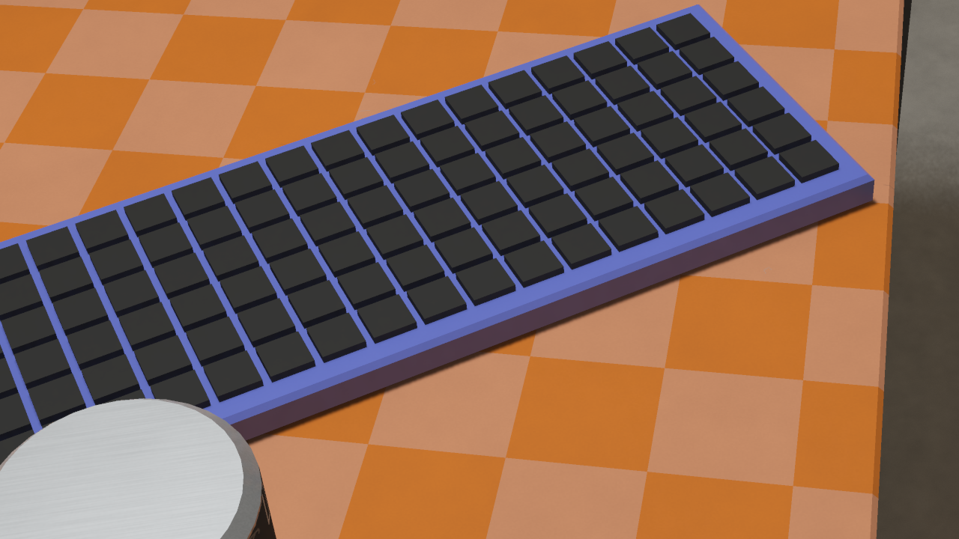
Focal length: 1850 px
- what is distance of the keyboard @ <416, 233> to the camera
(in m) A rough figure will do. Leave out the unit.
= 0.67
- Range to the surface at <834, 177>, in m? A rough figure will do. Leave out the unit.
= 0.68
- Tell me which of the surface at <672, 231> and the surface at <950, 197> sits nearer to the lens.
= surface at <672, 231>
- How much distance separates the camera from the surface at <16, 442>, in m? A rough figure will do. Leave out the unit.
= 0.61
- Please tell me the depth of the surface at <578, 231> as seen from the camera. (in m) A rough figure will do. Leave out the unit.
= 0.67
